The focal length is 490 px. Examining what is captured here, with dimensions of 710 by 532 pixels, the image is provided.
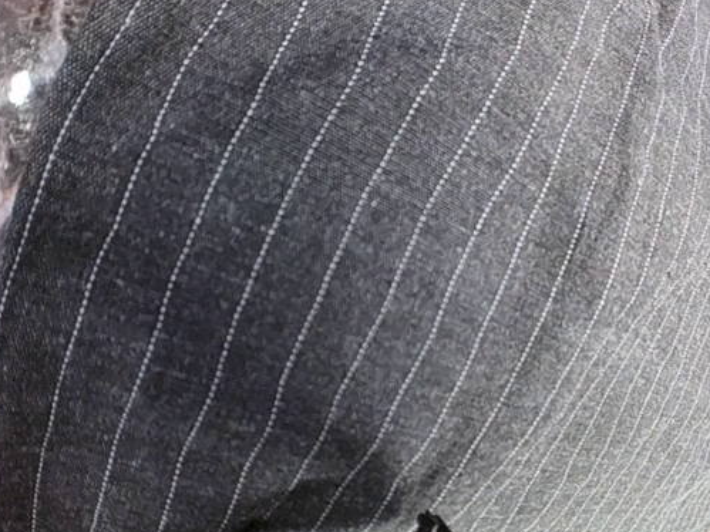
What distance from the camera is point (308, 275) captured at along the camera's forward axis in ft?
0.256

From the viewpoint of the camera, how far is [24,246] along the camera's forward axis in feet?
0.201

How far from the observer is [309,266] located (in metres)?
0.078

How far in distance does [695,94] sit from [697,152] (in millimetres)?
16

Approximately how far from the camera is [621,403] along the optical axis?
117 millimetres

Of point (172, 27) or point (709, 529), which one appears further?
point (709, 529)

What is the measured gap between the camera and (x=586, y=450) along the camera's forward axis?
117mm

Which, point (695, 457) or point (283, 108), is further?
point (695, 457)

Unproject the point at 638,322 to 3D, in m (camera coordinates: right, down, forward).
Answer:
(0.073, 0.014, 0.111)

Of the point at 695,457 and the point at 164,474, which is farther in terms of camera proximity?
the point at 695,457

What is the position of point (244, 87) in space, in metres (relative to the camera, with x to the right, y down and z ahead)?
(-0.016, -0.027, 0.068)

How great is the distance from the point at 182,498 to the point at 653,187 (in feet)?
0.407

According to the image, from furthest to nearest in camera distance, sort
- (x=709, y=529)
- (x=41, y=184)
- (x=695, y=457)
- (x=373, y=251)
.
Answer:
(x=709, y=529) > (x=695, y=457) > (x=373, y=251) > (x=41, y=184)

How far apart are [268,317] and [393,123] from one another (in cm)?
3.8

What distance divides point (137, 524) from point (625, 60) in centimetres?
14.0

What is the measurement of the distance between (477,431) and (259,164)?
7.0cm

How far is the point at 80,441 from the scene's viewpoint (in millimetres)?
70

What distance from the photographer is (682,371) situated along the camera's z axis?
0.421 feet

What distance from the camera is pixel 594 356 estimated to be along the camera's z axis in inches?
4.20

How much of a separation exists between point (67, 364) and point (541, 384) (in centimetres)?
9.5

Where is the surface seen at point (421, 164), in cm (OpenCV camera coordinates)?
(1.1, -1.7, 8.1)

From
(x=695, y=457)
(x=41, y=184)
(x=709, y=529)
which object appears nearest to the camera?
(x=41, y=184)

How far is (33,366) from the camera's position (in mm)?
65
